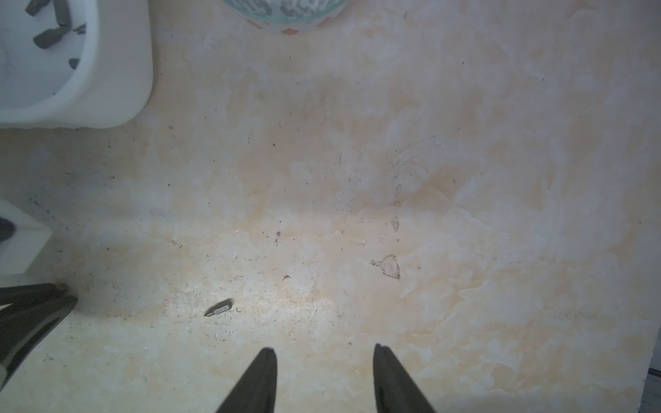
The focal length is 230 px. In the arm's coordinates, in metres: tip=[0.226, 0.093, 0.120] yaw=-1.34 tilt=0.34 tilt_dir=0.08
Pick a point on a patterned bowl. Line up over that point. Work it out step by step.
Patterned bowl: at (306, 18)
Spot straight below the gripper: (326, 262)
Gap right in the image ≈ -0.014 m
Gap up in the image ≈ 0.148 m
Image right, in the arm's axes = (cos(yaw), sin(yaw)) = (cos(-1.34), sin(-1.34)) = (0.229, -0.973)
Image up, in the arm's axes = (-sin(yaw), cos(yaw)) = (0.973, 0.229)
Move = gap right × image right + gap up × image up = -0.014 × (0.229, -0.973) + 0.148 × (0.973, 0.229) = (0.141, 0.048) m
Target = tip + move = (0.226, 0.093) + (0.141, 0.048) = (0.367, 0.141) m
Length of the move = √(0.141² + 0.048²) = 0.149 m
Lined up before moving (within 0.02 m)? 0.149 ≥ 0.02, so no
